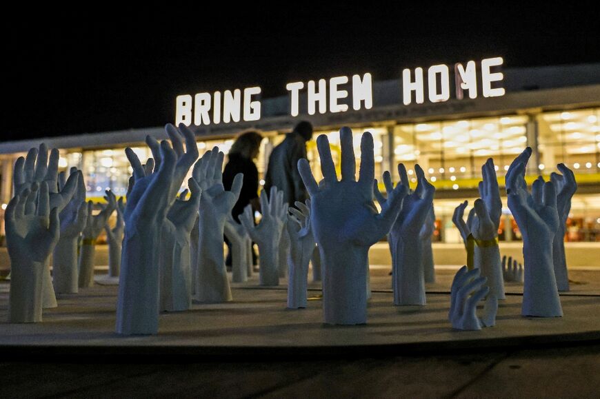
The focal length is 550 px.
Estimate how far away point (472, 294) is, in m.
3.254
